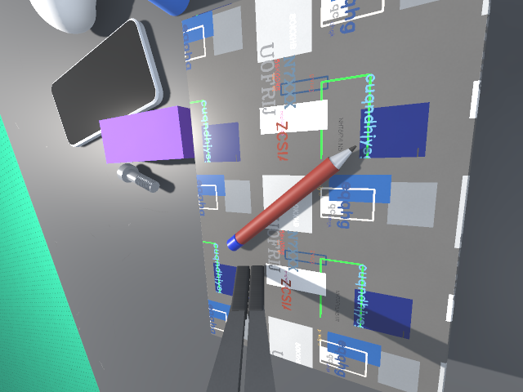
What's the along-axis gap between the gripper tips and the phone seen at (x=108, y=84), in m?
0.149 m
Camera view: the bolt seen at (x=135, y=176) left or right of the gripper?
left
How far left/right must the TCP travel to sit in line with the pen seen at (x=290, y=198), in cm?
2.1 cm to the right
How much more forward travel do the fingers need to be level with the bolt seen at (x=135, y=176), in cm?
10.9 cm
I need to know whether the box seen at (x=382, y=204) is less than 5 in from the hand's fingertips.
yes
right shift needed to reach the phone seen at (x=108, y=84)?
no
